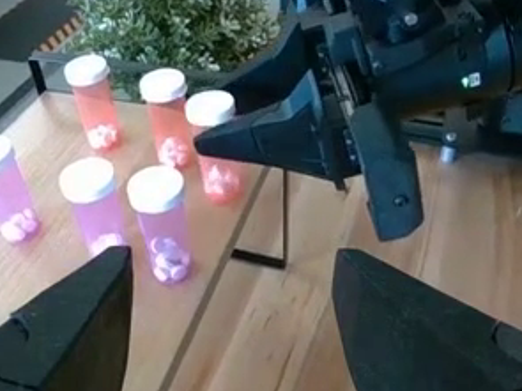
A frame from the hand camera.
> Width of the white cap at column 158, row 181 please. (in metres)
about 0.026 m
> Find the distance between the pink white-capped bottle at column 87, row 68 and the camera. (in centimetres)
about 36.0 cm
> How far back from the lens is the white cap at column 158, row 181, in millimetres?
about 270 mm
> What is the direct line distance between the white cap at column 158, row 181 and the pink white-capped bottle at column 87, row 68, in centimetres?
about 12.4 cm
